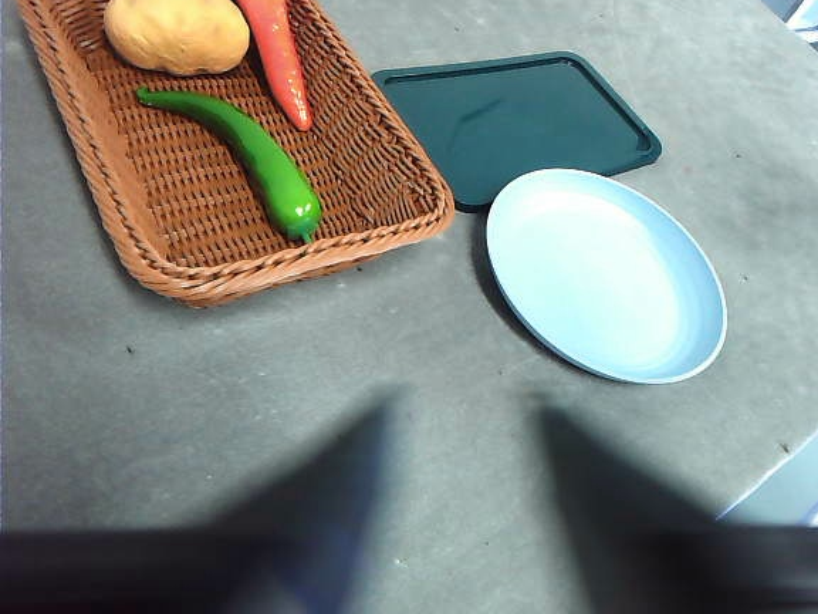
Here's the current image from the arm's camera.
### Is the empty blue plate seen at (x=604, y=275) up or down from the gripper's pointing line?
For pointing at the empty blue plate seen at (x=604, y=275), the required vertical shift in the gripper frame is down.

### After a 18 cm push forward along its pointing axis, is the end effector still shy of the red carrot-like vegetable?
Yep.

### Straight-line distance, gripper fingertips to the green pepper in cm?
Looks like 33.4 cm.

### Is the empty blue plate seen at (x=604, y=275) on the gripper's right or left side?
The answer is right.

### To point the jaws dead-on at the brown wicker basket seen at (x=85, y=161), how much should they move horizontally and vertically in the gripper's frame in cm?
Move 19.9 cm to the left and 0.8 cm up.

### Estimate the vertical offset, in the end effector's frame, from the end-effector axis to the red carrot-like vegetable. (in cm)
Go 7.2 cm up.

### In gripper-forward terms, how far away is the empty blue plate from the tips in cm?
Around 36.7 cm to go.

